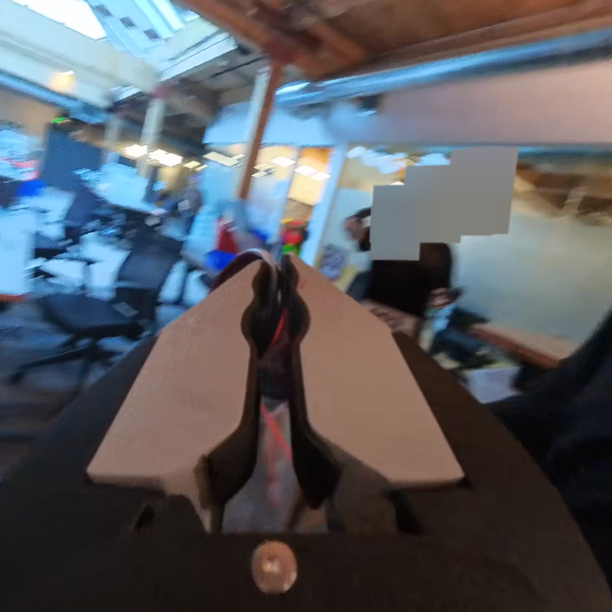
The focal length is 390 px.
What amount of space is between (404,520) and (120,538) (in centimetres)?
4.2

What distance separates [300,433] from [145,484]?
0.028 meters

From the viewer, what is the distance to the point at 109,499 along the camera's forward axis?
0.060 meters

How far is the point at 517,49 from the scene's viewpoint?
2514mm

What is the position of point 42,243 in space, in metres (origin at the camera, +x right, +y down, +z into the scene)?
(-2.278, -0.543, 3.122)

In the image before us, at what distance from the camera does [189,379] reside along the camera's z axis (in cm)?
8.1

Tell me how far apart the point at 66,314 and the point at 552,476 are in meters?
2.193

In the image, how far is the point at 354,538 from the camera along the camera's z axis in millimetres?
54

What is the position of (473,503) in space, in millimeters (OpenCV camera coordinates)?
(26, 31, 64)

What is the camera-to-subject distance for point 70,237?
10.584ft

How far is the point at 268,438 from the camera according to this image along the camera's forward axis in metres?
0.231

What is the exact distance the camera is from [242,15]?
3.782 m

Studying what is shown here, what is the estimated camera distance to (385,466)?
0.068m

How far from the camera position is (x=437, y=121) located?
4.030m

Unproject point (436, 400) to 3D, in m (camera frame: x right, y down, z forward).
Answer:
(0.026, 0.019, 0.081)
